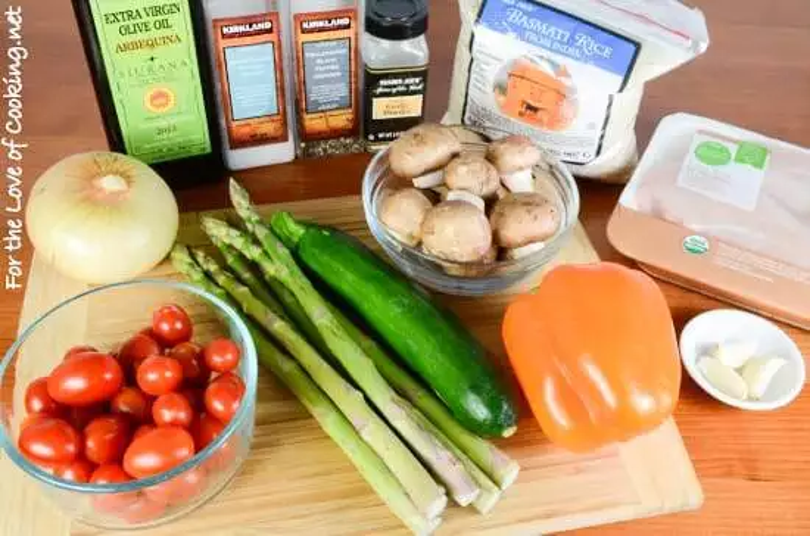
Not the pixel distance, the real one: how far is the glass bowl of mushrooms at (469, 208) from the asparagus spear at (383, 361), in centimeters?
9.3
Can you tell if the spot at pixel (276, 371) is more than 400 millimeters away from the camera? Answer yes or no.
Yes.
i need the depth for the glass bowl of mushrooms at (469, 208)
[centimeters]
71.3
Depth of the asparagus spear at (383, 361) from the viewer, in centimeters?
71.0
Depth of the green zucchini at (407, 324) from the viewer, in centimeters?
70.6
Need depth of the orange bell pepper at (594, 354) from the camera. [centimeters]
67.2
